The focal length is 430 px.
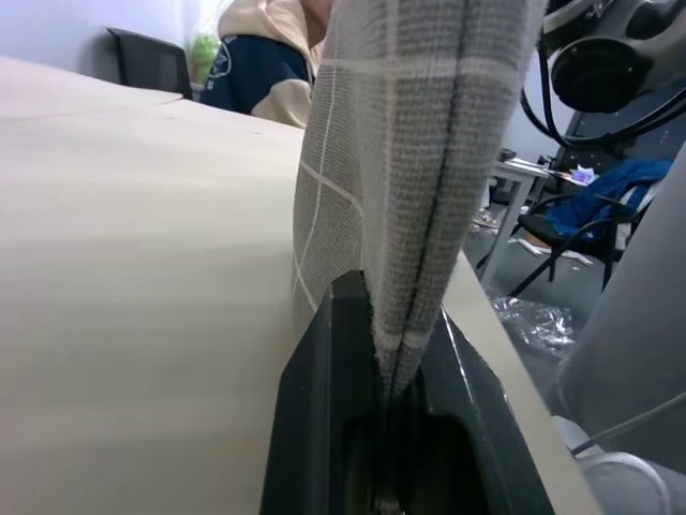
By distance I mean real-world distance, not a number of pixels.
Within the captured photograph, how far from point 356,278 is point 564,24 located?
329 millimetres

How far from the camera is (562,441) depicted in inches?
6.47

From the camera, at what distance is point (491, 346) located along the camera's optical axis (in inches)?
8.89

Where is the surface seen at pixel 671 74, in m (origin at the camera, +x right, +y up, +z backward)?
(0.241, 0.135, -0.304)

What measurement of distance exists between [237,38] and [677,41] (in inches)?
34.58

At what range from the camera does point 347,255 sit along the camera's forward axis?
0.342 feet

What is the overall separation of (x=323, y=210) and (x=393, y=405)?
0.229 feet

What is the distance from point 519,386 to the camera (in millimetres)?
194

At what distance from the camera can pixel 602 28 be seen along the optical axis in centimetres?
30.3

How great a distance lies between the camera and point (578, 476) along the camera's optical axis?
148 millimetres

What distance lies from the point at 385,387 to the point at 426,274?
1.8 centimetres

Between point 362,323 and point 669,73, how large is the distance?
36.3cm

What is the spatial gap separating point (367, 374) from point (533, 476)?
2.6cm

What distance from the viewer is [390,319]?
0.061 metres

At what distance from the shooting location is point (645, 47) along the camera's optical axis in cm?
29.3

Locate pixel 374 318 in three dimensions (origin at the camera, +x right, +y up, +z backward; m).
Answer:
(0.005, -0.009, -0.063)

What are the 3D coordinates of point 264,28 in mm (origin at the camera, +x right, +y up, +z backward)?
(-174, 517, -937)

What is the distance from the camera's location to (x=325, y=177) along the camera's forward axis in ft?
0.392
